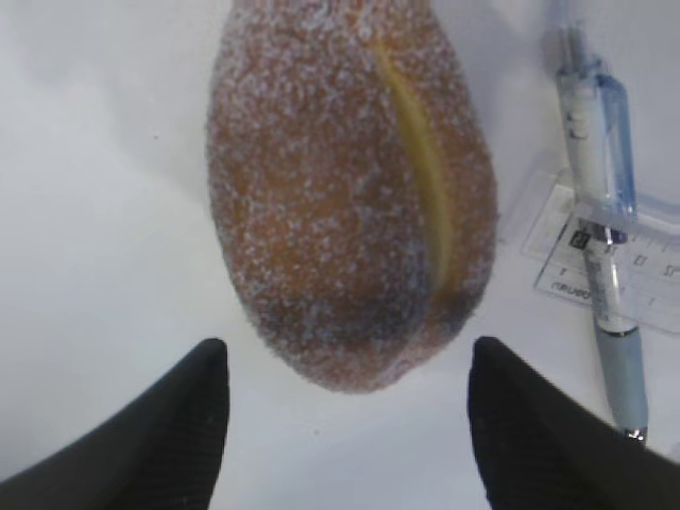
### What's the remaining forward stroke to the blue-grey pen located at <606, 213>, in cm? A rough figure will do.
5 centimetres

### Looking at the image, how far left or right of the fingertips is the blue-grey pen located at <606, 213>, in cm? A rough figure will do.
8 centimetres right

### in my own camera frame should I move up or down so I'm pointing straight at the blue-grey pen located at <606, 213>
Up

